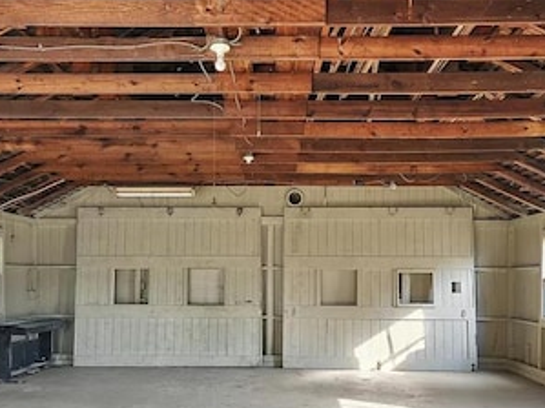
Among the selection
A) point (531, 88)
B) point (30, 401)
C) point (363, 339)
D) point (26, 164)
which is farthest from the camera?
point (363, 339)

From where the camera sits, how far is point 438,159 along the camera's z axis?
8.01 m

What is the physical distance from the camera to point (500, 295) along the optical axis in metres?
10.4

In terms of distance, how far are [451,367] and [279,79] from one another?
6994mm

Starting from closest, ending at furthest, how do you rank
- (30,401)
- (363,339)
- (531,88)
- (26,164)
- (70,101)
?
1. (531,88)
2. (70,101)
3. (30,401)
4. (26,164)
5. (363,339)

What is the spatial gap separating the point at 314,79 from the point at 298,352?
626cm

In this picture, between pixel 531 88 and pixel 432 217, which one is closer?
pixel 531 88

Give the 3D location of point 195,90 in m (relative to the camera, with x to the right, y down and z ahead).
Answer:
(-0.66, -0.96, 4.99)

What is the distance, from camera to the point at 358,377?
916 centimetres

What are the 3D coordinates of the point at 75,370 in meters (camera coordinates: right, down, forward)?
(-3.49, 2.96, 9.61)

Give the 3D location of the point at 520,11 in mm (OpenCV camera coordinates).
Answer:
(1544, -1179, 3686)

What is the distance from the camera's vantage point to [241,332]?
10262 mm

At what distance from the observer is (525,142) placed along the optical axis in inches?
284

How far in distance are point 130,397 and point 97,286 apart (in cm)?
336

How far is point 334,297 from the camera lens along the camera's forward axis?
10419 millimetres

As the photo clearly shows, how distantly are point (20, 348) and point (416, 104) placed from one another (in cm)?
716

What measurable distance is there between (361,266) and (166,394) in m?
4.29

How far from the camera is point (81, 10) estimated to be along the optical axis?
11.8ft

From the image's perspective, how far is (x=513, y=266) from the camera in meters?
10.3

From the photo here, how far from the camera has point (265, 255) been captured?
10540 millimetres

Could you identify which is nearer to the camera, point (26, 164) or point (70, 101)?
point (70, 101)

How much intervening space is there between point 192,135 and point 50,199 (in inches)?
192
